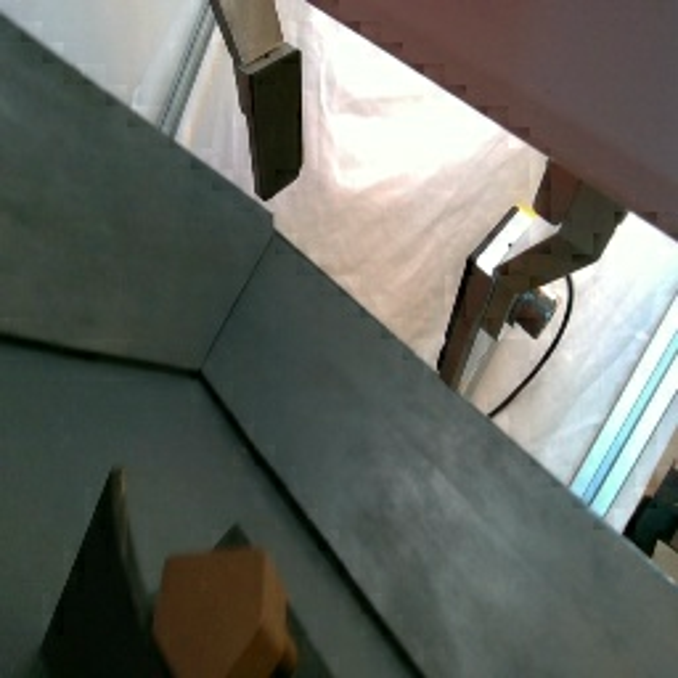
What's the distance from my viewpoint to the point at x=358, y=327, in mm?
517 mm
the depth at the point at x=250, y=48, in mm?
125 mm
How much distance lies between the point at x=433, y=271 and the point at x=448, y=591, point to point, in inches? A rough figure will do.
13 in
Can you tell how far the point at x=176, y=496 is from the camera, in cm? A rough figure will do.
31 cm
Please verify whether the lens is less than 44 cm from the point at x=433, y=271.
no
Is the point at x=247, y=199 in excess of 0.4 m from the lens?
yes
